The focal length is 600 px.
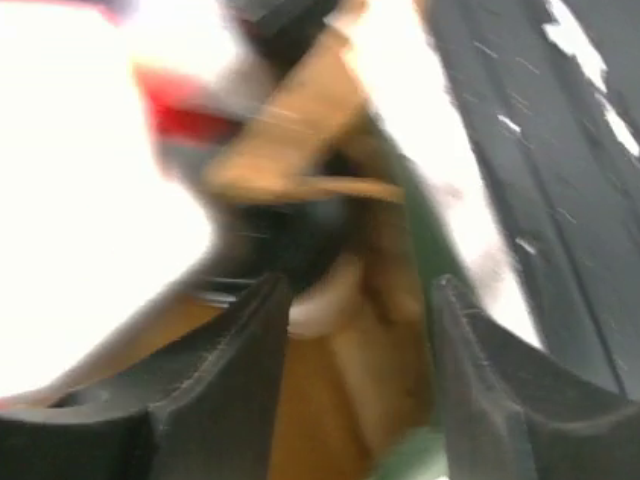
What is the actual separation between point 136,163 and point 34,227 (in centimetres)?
1.7

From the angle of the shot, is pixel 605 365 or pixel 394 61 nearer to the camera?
pixel 605 365

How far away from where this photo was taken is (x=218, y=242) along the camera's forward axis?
0.094m

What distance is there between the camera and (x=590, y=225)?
37.3 cm

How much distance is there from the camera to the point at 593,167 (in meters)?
0.377

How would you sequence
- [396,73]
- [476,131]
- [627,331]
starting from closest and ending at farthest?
[627,331] < [476,131] < [396,73]

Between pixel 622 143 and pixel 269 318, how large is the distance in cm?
33.1

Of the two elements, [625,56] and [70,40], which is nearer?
[70,40]

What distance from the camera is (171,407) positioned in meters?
0.073

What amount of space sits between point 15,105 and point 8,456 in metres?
0.063

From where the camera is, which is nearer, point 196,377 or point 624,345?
point 196,377

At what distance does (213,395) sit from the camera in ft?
0.278

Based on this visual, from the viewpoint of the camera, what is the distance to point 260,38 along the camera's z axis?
13.9cm

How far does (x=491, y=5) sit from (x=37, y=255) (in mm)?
430

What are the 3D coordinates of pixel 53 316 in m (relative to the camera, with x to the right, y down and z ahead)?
(-0.038, 0.011, 0.091)

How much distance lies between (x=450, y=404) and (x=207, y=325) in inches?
1.83

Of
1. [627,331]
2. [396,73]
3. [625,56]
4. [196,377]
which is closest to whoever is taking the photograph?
[196,377]

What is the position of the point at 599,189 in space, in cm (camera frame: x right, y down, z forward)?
(18.4, -3.3, 37.2)

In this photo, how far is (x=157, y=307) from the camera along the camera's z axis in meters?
0.094

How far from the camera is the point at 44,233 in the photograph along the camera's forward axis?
0.091 metres

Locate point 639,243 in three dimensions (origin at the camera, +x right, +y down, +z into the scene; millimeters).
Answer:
(200, 3, 353)

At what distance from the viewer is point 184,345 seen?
101mm
